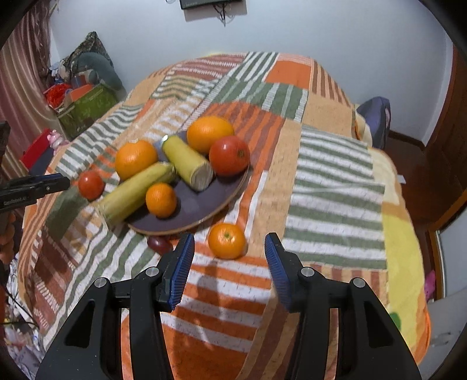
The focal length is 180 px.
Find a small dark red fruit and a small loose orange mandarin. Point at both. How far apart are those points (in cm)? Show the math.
Small dark red fruit: pixel (159, 245), depth ≈ 16.8 cm
Small loose orange mandarin: pixel (227, 240), depth ≈ 15.3 cm
Difference across the image ≈ 6.9 cm
Depth difference = 16.8 - 15.3 = 1.5 cm
Distance = √(difference across the image² + depth difference²) = √(6.9² + 1.5²) = 7.1 cm
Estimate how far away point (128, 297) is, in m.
0.06
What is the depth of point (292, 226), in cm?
17.7
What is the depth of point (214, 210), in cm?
17.9
